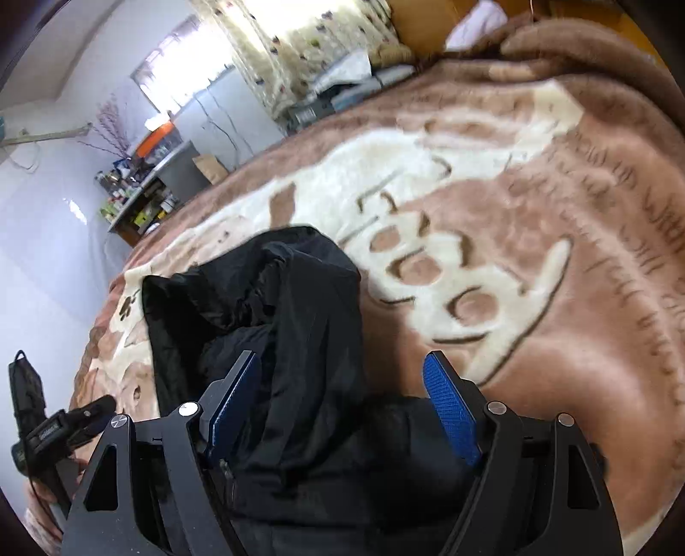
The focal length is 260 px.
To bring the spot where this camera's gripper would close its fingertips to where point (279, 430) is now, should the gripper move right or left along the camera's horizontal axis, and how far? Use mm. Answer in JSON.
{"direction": "left", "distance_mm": 43}

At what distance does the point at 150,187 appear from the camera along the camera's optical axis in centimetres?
133.1

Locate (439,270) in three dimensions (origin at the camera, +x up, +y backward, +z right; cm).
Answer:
(1.7, -24.0, 9.4)

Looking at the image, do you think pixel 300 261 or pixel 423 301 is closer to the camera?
pixel 300 261

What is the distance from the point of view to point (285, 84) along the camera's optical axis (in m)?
1.112

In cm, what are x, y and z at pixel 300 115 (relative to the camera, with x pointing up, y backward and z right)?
(88.0, -112.8, -20.1)

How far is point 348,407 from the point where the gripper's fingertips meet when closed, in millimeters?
52

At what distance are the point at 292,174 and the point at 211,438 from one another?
58.0cm

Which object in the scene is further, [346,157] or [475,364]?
[346,157]

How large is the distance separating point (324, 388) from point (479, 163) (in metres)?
0.341

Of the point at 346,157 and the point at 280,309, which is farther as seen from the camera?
the point at 346,157

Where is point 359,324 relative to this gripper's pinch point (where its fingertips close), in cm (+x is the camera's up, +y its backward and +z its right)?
(1.2, -4.3, 1.2)

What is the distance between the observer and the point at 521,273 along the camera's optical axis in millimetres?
195

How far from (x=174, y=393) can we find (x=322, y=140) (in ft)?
2.029

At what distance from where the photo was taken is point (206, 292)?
280mm

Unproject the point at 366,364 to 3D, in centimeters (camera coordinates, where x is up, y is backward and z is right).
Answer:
(-6.6, -22.2, 2.3)

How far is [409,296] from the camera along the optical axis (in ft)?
0.789

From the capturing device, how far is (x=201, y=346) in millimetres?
262

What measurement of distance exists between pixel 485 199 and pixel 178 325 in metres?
0.379

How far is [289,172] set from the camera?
0.566 metres

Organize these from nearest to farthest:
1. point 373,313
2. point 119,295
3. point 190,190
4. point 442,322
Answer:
point 442,322, point 373,313, point 119,295, point 190,190

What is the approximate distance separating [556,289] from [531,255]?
0.144ft

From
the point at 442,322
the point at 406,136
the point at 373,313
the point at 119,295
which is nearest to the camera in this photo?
the point at 442,322

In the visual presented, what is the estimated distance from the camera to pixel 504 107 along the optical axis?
0.330m

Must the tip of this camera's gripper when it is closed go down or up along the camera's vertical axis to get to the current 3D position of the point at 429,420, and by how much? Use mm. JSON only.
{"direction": "down", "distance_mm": 47}

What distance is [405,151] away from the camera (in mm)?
391

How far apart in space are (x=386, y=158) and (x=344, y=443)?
41.5 cm
